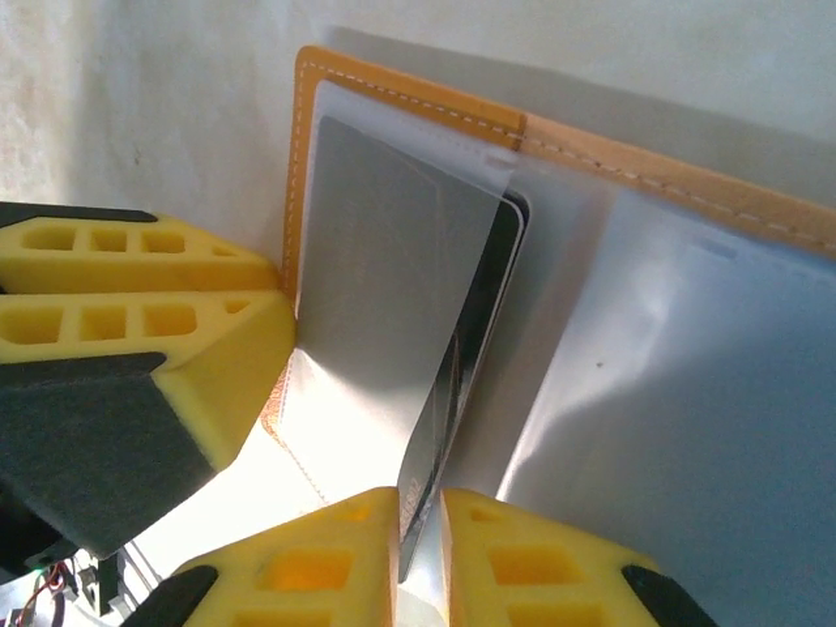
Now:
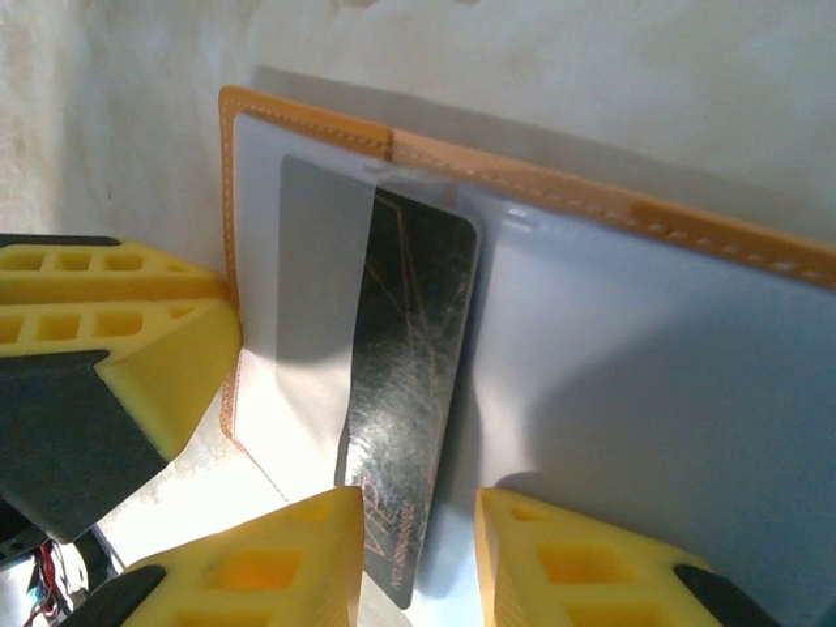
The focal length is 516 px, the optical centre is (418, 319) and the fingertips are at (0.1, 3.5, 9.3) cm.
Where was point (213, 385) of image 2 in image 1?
[267, 388]
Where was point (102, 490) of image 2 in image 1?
[146, 504]
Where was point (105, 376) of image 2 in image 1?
[161, 385]
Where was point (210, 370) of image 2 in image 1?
[266, 371]
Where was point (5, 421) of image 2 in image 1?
[47, 433]
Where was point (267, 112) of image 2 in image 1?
[357, 81]
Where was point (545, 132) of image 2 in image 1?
[744, 128]
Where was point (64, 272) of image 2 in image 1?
[100, 253]
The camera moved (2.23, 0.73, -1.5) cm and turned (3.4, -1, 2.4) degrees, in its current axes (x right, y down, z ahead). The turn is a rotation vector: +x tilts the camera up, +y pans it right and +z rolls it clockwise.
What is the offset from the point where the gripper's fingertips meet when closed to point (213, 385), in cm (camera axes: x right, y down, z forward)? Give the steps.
In image 1: (267, 388)
Lens distortion: small
Corrected for the turn = (267, 388) rotated by (-3.4, 1, -2.4) degrees = (279, 425)
Shift in x = 279 - 213 = 66 px
Pixels from centre = 279 - 418 = -139 px
Depth = (focal length × move right - pixels from centre × move ahead) / shift = (516 × 2.23 - (-139) × (-1.5)) / 66 = (1150.68 - 208.5) / 66 = 942.18 / 66 = 14.3 cm
Right of the camera = (x - centre x) × depth / focal length = (213 - 418) × 14.3 / 516 = -5.7 cm
Down from the camera = (y - centre y) × depth / focal length = (385 - 319) × 14.3 / 516 = 1.8 cm
From the fingertips = (right, down, depth) - fingertips = (-5.7, 1.8, 14.3) - (0.1, 3.5, 9.3) = (-5.8, -1.7, 5.0) cm
Between the fingers? no
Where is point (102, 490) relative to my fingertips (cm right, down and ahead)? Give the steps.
In image 1: (146, 504)
Lens distortion: small
Corrected for the turn = (146, 504) rotated by (-3.4, 1, -2.4) degrees = (160, 549)
Shift in y = 549 - 490 = 59 px
Pixels from centre = 549 - 319 = 230 px
Depth = (focal length × move down - pixels from centre × move ahead) / shift = (516 × 0.73 - 230 × (-1.5)) / 59 = (376.68 - (-345)) / 59 = 721.68 / 59 = 12.2 cm
Right of the camera = (x - centre x) × depth / focal length = (102 - 418) × 12.2 / 516 = -7.5 cm
Down from the camera = (y - centre y) × depth / focal length = (490 - 319) × 12.2 / 516 = 4.0 cm
From the fingertips = (right, down, depth) - fingertips = (-7.5, 4.0, 12.2) - (0.1, 3.5, 9.3) = (-7.6, 0.5, 2.9) cm
Between the fingers? no
